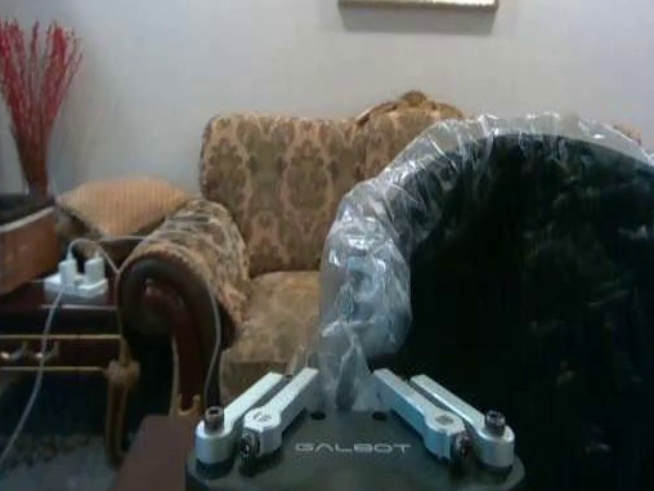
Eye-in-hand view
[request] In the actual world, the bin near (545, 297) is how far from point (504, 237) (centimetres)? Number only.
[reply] 3.8
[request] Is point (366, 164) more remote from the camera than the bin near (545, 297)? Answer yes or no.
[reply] Yes
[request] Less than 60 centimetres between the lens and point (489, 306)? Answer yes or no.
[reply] Yes
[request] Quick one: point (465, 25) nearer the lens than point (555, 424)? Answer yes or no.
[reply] No
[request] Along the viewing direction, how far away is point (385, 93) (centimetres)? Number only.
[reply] 214.0
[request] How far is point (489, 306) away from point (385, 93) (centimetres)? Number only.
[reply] 197.4
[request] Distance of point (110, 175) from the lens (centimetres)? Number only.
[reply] 211.8
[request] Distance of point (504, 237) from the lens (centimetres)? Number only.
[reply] 26.5
